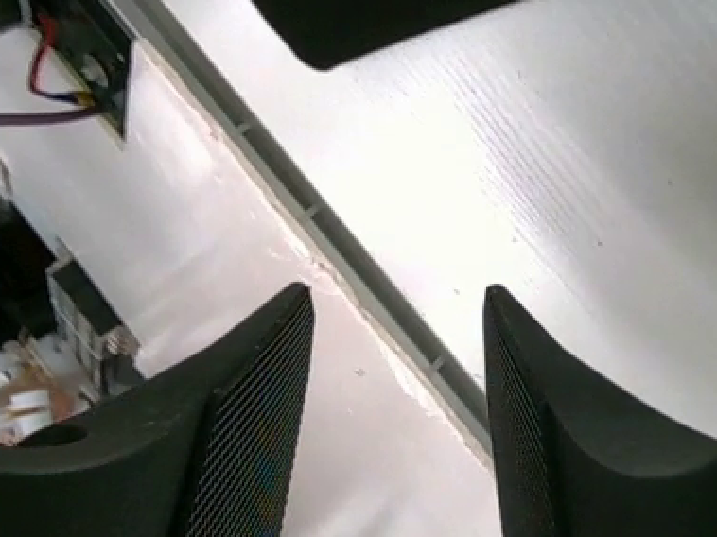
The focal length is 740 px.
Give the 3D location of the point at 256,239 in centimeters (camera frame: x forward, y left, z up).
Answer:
(39.7, 5.3, 1.6)

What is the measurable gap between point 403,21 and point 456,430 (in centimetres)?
21.0

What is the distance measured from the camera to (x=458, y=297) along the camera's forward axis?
290mm

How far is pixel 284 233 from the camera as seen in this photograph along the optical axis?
0.366 m

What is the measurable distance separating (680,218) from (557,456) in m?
0.136

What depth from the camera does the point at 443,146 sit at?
0.242 metres

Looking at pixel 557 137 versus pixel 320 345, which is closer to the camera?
pixel 557 137

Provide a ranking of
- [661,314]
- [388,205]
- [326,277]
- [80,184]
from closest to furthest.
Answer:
[661,314]
[388,205]
[326,277]
[80,184]

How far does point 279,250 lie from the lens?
38.4 cm

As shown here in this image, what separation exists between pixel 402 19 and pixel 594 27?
6.0 centimetres

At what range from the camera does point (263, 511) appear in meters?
0.110

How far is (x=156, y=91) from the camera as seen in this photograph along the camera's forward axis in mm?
380

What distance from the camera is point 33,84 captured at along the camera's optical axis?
0.484 meters

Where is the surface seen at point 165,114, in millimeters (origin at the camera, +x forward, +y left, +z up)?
(390, 100, 80)

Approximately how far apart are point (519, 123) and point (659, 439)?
0.490 ft

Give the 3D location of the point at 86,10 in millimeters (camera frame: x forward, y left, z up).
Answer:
(378, 137, 131)

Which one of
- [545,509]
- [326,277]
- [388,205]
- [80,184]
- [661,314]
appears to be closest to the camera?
[545,509]

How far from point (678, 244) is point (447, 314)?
0.126m

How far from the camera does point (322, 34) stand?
0.240 metres

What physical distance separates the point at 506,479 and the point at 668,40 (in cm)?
10.7

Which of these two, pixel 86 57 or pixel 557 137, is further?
pixel 86 57

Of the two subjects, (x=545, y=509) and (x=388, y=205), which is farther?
(x=388, y=205)

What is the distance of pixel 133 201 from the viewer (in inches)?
20.86
